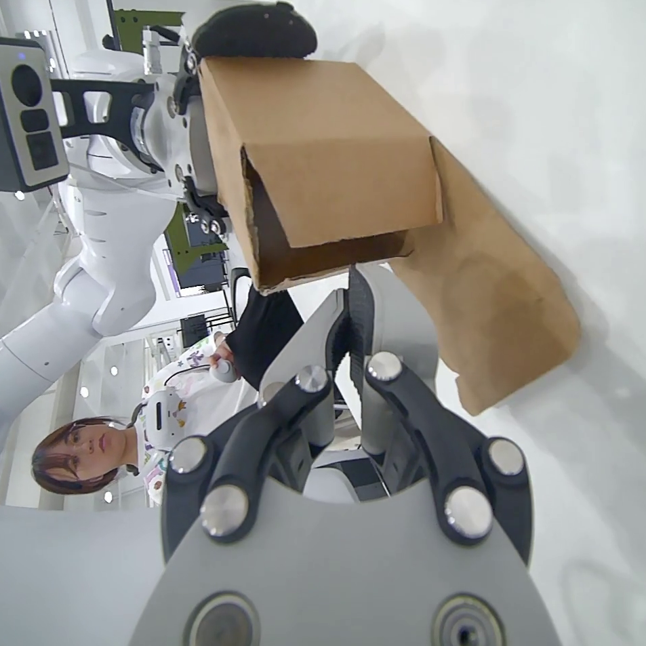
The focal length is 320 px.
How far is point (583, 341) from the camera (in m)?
0.098
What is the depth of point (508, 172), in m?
0.108
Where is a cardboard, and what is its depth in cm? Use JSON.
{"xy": [329, 177], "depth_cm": 11.7}
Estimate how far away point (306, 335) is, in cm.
10.3
